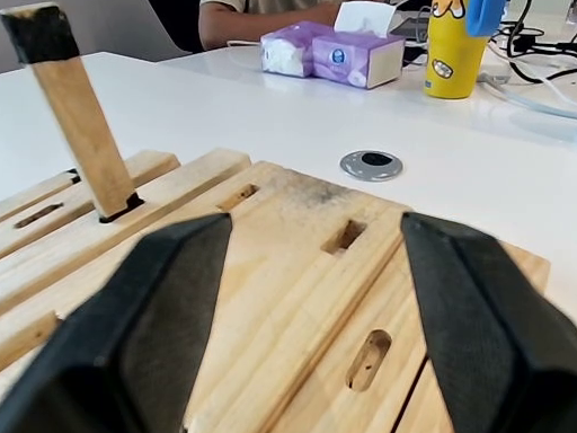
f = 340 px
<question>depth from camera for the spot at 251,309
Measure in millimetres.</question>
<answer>161 millimeters from the camera.</answer>
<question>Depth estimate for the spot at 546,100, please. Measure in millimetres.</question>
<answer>It's about 436 millimeters away.</answer>
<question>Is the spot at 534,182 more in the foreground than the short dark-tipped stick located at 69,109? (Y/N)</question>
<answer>N.</answer>
